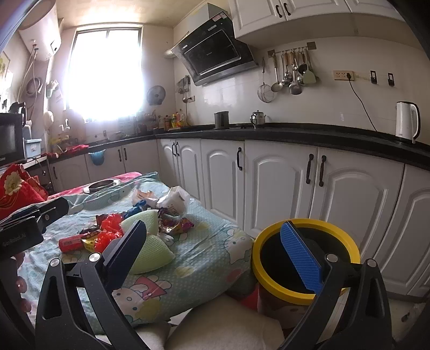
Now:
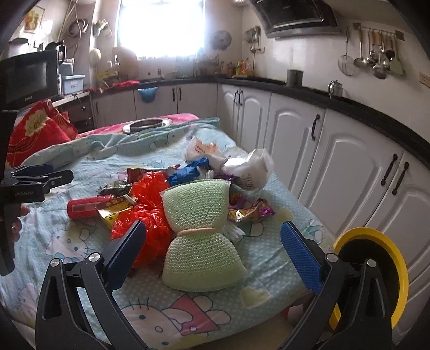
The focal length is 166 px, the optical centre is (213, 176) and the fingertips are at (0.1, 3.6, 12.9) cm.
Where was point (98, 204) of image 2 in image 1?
[81, 237]
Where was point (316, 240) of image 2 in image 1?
[228, 235]
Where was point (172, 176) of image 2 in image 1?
[125, 214]
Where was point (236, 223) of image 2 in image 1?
[166, 233]
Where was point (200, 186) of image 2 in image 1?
[140, 214]
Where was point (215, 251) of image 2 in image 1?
[151, 243]
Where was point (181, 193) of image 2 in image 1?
[130, 220]
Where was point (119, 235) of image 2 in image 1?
[103, 248]
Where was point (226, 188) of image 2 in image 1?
[155, 212]
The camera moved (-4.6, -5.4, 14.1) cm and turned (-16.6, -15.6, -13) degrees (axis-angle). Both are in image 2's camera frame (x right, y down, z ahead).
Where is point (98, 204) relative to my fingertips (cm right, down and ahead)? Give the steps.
Match in image 1: (81, 237)
Lens distortion: too large to triangulate
Depth by eye ≈ 19.2 cm
Right of the camera ≈ -16.4 cm
Down from the camera ≈ 4.0 cm
From the fingertips = (right, down, depth) - fingertips = (-16.4, 4.0, 19.2) - (0.1, 3.6, 12.9) = (-16.5, 0.4, 6.3) cm
Between the fingers? no
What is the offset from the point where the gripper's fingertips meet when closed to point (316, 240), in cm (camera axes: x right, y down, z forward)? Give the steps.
Match in image 1: (228, 235)
Lens distortion: too large to triangulate
Depth by eye ≈ 19.5 cm
Right of the camera ≈ 15.1 cm
Down from the camera ≈ 9.4 cm
From the fingertips = (right, down, depth) - fingertips = (15.1, 9.4, 19.5) - (0.1, 3.6, 12.9) = (15.0, 5.8, 6.6) cm
Between the fingers? no
